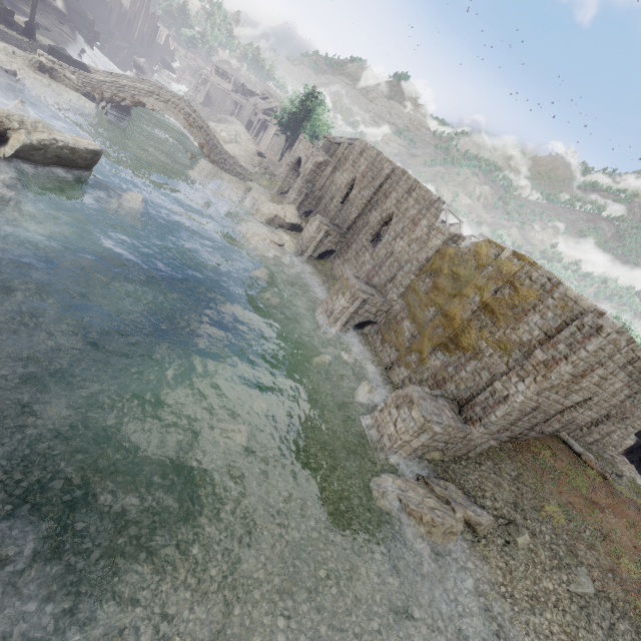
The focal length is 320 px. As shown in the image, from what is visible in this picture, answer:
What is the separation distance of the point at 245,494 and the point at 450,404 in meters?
10.3

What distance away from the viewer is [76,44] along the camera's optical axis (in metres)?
43.1

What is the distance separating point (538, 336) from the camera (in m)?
14.0

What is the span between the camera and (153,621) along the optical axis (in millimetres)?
6867

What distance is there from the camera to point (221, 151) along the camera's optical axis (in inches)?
1379

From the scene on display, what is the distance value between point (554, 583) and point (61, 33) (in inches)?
2742

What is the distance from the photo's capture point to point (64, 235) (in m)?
15.4

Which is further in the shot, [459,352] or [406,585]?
[459,352]

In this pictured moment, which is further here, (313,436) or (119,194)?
(119,194)

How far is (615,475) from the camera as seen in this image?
63.2 ft

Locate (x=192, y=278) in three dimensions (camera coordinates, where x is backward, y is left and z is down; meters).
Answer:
(-18.91, 7.53, -2.45)

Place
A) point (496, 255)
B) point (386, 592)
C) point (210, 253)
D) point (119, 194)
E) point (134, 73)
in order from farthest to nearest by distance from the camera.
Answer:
point (134, 73) > point (210, 253) > point (119, 194) > point (496, 255) > point (386, 592)

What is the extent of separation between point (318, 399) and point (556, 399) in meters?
11.2

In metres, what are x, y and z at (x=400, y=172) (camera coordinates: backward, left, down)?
(-25.30, -6.28, -11.66)

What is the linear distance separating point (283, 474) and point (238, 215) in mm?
24004

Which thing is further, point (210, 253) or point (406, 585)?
point (210, 253)

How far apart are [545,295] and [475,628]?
12.6 m

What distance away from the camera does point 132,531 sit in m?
7.93

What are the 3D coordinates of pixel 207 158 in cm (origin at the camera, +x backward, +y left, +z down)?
(-3506, 1233, -1770)

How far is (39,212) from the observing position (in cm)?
1545

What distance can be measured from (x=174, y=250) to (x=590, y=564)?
25922 mm

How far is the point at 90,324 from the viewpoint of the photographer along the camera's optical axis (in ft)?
41.1

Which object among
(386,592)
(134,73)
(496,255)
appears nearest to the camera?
(386,592)
